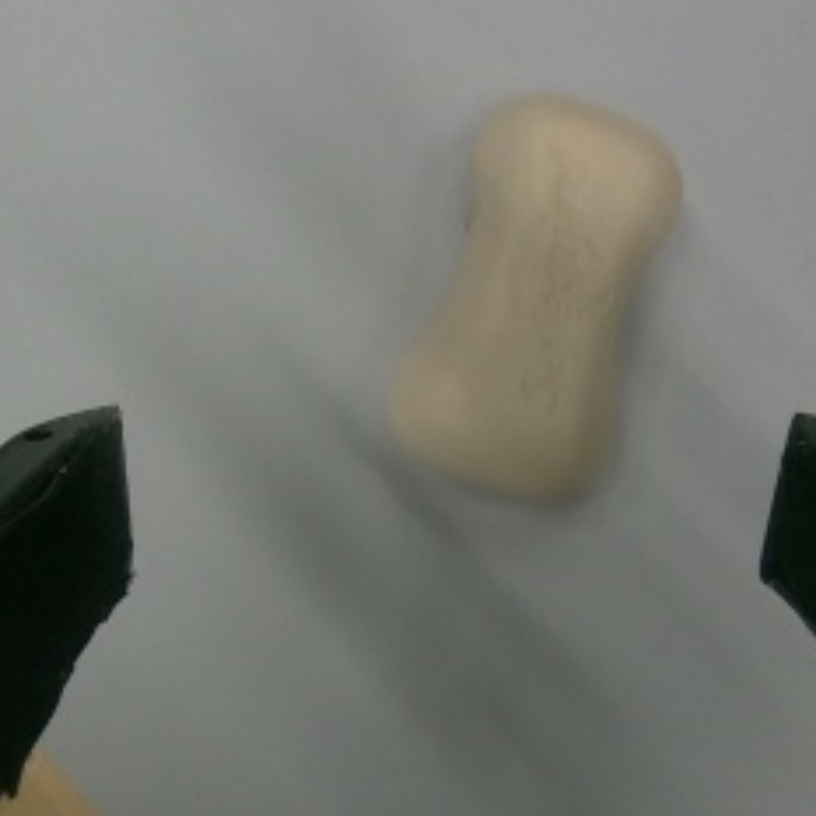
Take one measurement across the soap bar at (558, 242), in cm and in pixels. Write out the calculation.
Physical span ≈ 9.1 cm
Endpoints: (478, 485), (603, 109)
Span in the image = √((603 - 478)² + (485 - 109)²) = 396 px
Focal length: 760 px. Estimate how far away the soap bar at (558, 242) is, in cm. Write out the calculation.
Depth = focal length · physical span / span in the image = 760 · 9.1 / 396 = 17.5 cm
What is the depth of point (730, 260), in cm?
20.2
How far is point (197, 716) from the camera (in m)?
0.181
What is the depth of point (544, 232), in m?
0.166
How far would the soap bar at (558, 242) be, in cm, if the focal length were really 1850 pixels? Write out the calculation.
Depth = focal length · physical span / span in the image = 1850 · 9.1 / 396 = 42.5 cm
